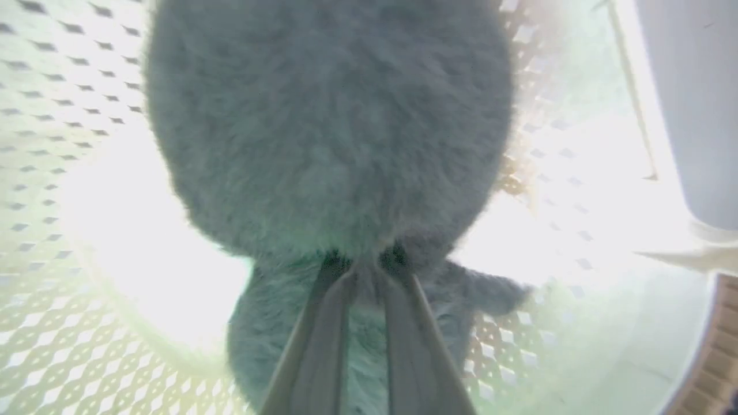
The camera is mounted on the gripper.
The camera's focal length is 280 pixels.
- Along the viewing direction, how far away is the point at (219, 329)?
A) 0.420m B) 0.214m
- B) 0.214m
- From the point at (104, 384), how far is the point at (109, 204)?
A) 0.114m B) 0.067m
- A) 0.114m
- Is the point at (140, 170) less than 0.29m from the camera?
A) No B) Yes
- B) Yes
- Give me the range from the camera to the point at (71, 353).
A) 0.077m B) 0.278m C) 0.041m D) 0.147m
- D) 0.147m
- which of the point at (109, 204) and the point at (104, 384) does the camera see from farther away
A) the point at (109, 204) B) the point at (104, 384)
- A) the point at (109, 204)
